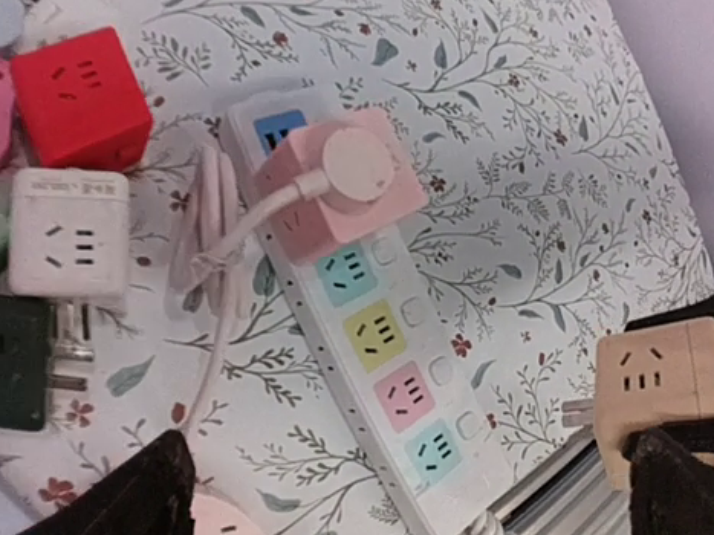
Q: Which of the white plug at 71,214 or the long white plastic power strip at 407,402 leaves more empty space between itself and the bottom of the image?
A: The white plug.
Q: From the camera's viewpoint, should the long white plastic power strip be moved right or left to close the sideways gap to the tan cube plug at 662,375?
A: Right.
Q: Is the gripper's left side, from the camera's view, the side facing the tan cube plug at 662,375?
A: No.
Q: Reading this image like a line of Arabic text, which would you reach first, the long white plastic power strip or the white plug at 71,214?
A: The long white plastic power strip.
